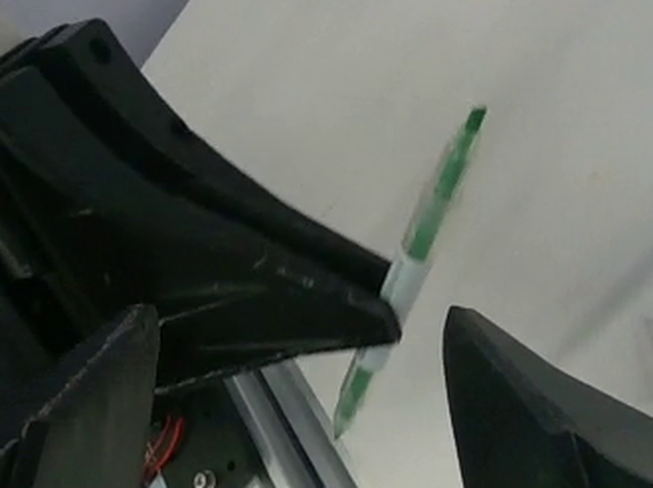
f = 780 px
distance from the surface at (x=107, y=34) to the surface at (x=44, y=396) is roughly 5.9 in
The distance between the lens and the surface at (x=44, y=396) is 3.9 in.
In camera coordinates, the surface at (x=107, y=34) has a depth of 8.8 in.
